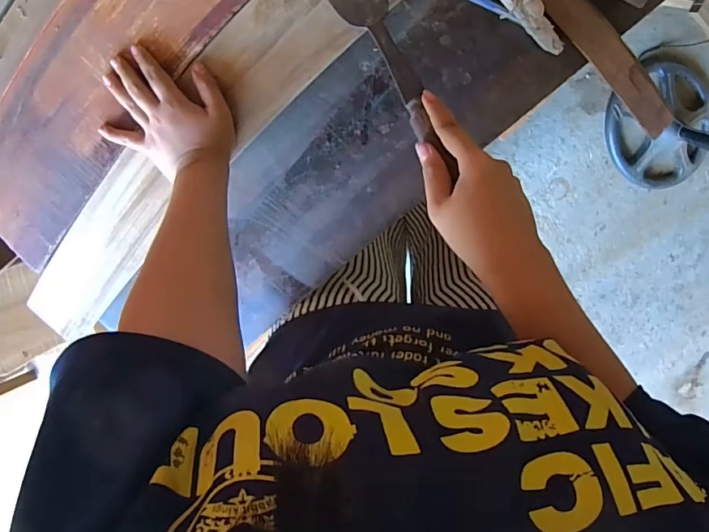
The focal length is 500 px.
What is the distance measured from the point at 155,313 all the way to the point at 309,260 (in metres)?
0.277

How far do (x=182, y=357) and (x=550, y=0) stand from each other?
0.451m

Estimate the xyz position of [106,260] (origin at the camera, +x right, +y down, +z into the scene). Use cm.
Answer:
(-30.0, -0.4, 55.0)

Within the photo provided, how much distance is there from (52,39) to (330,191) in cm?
36.2

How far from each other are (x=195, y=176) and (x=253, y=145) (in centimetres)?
8.2

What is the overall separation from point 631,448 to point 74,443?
268 millimetres

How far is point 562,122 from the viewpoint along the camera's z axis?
1.237 meters

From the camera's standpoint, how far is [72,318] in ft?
1.922

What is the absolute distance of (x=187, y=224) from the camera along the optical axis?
40.6cm

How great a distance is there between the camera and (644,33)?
42.84 inches

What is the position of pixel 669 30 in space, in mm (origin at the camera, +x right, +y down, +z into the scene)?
(888, -665, 1089)

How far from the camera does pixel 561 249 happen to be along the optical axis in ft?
4.587

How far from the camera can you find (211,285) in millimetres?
358

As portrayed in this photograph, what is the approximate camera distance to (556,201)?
4.375 feet

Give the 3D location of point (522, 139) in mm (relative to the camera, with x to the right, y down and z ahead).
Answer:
(447, -338, 1251)

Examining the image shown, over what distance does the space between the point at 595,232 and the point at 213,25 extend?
1.294 m

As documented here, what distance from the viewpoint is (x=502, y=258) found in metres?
0.356

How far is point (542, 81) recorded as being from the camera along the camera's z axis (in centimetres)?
46.8
